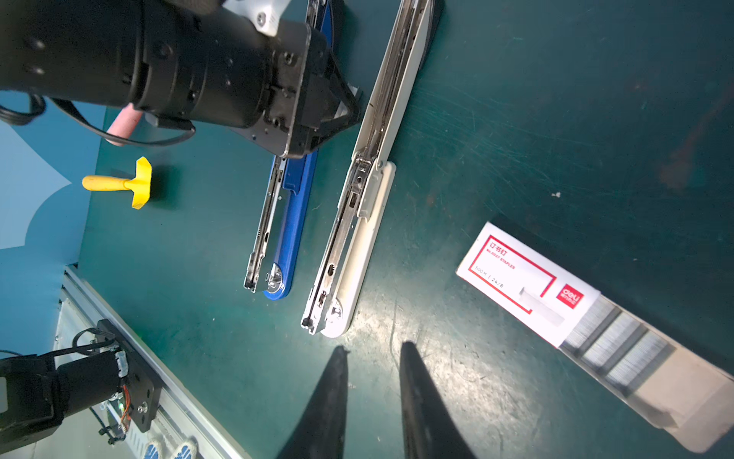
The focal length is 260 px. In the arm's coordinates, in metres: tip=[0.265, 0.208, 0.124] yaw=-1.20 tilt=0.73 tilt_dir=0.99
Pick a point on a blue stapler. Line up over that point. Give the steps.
Blue stapler: at (291, 222)
Where the gripper would land: (434, 296)
Gap right in the picture: about -0.134 m
Gap up in the picture: about 0.055 m
Picture right, in the arm's axes = (cos(yaw), sin(yaw)) = (cos(-1.20), sin(-1.20)) = (0.362, -0.932)
Picture up, in the arm's axes = (-sin(yaw), cos(yaw)) = (0.932, 0.362)
Move = gap right * picture right + gap up * picture up = -0.134 * (0.362, -0.932) + 0.055 * (0.932, 0.362) = (0.003, 0.145) m
Goal = tip + move = (0.265, 0.208) + (0.003, 0.145) = (0.268, 0.353) m
Length of the move = sqrt(0.003^2 + 0.145^2) = 0.145 m
Already lined up (within 0.02 m)? 0.145 >= 0.02, so no
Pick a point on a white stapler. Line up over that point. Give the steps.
White stapler: at (359, 238)
Where the gripper would land: (434, 296)
Gap right in the picture: about -0.058 m
Gap up in the picture: about 0.041 m
Picture right, in the arm's axes = (cos(yaw), sin(yaw)) = (cos(-1.20), sin(-1.20)) = (0.362, -0.932)
Picture up, in the arm's axes = (-sin(yaw), cos(yaw)) = (0.932, 0.362)
Move = gap right * picture right + gap up * picture up = -0.058 * (0.362, -0.932) + 0.041 * (0.932, 0.362) = (0.017, 0.069) m
Goal = tip + move = (0.265, 0.208) + (0.017, 0.069) = (0.282, 0.277) m
Length of the move = sqrt(0.017^2 + 0.069^2) = 0.071 m
Already lined up (within 0.02 m)? 0.071 >= 0.02, so no
